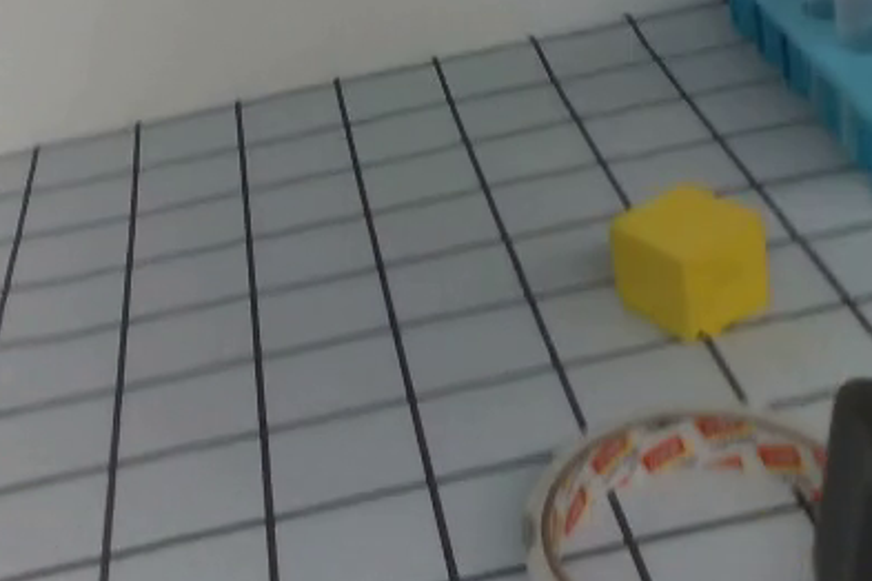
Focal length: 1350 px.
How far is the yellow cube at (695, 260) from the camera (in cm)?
46.8
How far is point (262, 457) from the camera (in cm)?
45.1
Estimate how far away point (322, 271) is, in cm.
54.8
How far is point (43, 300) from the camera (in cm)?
56.4
